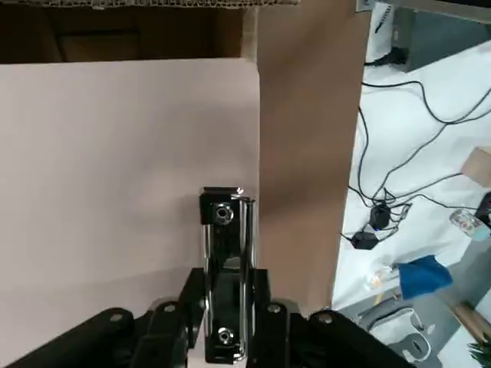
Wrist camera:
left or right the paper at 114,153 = left
